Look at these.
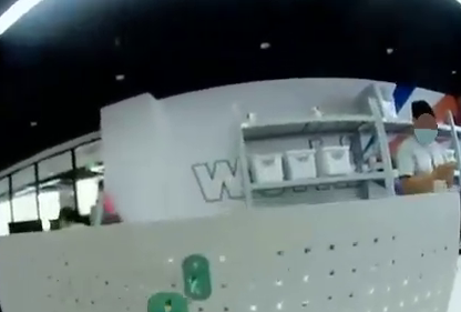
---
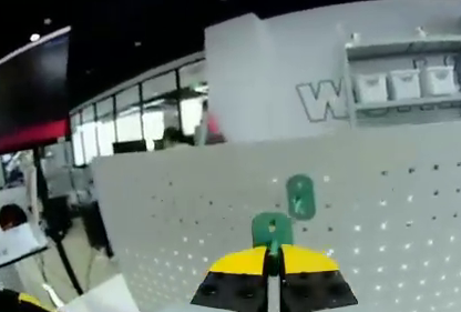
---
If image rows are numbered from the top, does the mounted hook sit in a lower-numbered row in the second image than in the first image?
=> yes
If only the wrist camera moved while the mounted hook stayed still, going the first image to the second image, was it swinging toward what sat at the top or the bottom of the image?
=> the bottom
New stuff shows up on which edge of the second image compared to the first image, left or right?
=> left
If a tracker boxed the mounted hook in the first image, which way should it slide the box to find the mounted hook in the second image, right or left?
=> right
